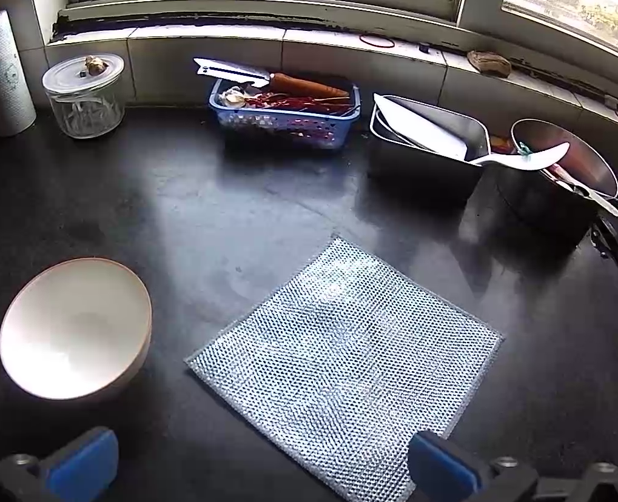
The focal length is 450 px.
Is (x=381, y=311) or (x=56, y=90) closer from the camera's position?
(x=381, y=311)

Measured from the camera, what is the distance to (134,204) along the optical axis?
0.436m

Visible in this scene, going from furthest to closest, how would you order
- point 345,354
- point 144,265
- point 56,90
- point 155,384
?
point 56,90, point 144,265, point 345,354, point 155,384

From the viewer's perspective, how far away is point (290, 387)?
0.320m

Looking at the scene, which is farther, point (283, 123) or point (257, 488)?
point (283, 123)

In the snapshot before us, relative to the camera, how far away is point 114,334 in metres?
0.295

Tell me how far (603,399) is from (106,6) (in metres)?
0.738

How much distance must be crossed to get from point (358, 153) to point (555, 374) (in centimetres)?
32.3

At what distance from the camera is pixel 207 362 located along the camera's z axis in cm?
32.1

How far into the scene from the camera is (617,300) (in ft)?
1.383

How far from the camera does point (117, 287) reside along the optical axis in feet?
0.991

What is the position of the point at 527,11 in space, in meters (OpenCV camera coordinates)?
(0.302, -0.337, 0.503)

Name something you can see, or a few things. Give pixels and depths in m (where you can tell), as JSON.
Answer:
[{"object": "metal containers", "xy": [428, 145], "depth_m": 0.455}, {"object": "mesh scrubbing cloth", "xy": [346, 358]}]

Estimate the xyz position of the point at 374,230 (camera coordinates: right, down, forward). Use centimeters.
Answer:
(6.4, -2.1, 43.9)

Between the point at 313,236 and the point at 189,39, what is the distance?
0.989 ft

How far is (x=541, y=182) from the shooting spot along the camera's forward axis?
1.423 ft

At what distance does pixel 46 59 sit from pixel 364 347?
55.6cm

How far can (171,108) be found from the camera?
562 mm
